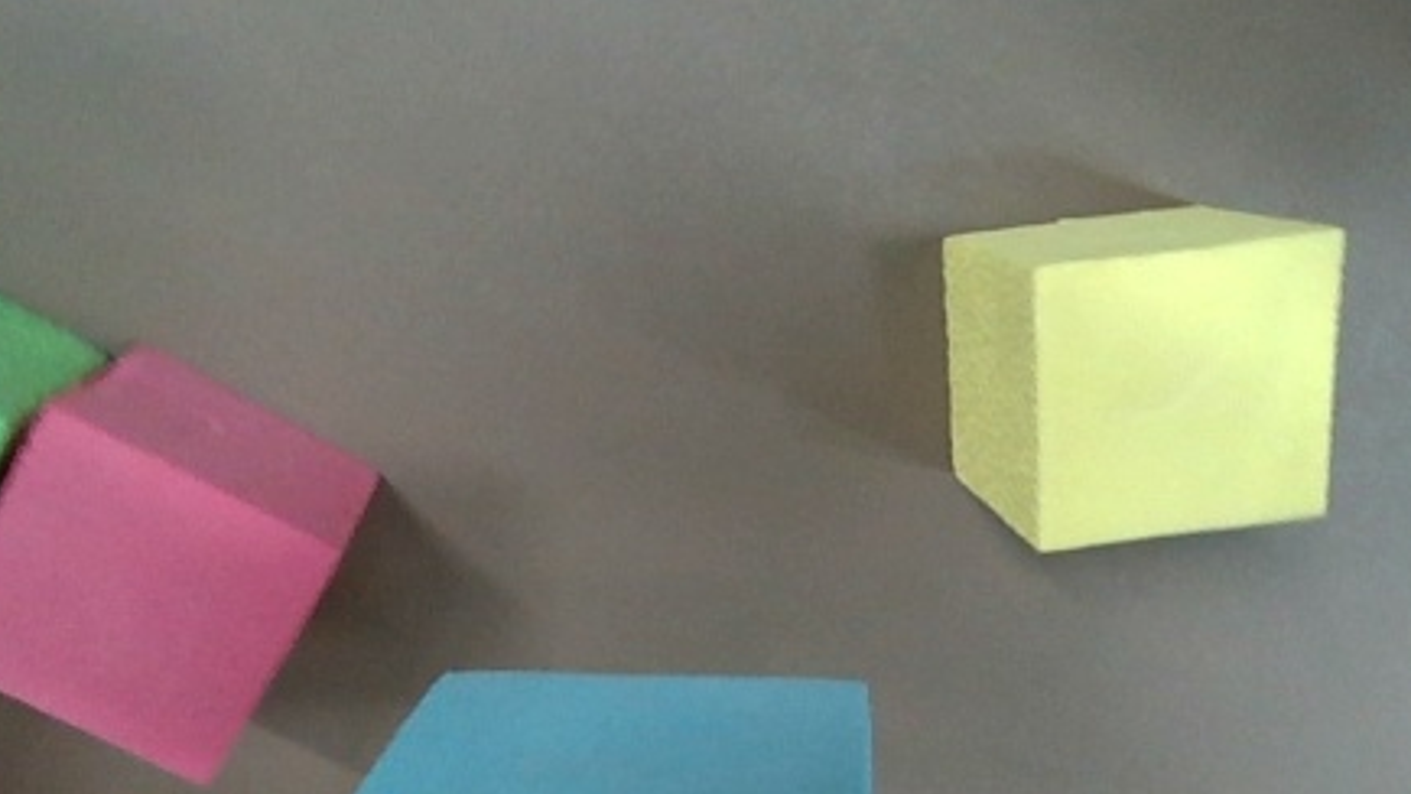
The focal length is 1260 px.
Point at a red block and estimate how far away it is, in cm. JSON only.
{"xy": [147, 567], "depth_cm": 23.8}
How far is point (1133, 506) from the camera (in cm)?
25.9
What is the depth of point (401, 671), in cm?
31.3
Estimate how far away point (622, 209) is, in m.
0.283
